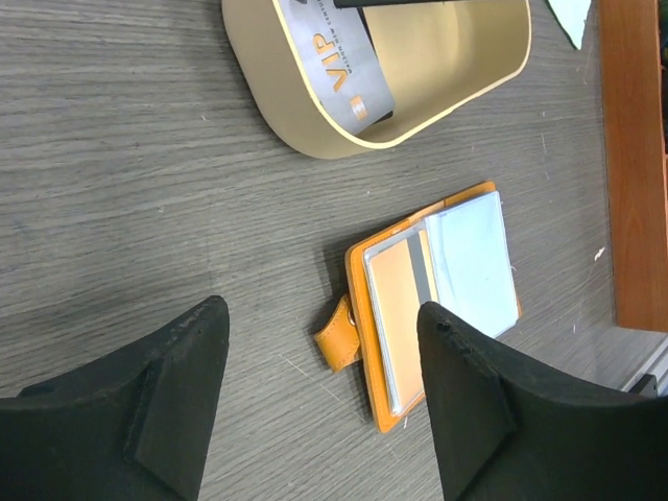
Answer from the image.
is the spot at pixel [533, 449] further away than 27 mm from cam
=> Yes.
Tell me the distance from the camera to the spot at pixel [32, 373]. Give it in millimetres. Roughly is fine.
=> 146 mm.
What's the additional depth of the spot at pixel [542, 90] compared with the spot at pixel [461, 440], in millimetres? Roughly is fine.
=> 272 mm.
Check whether the distance from the camera to the spot at pixel [550, 167] exceeds 200 mm.
=> Yes.
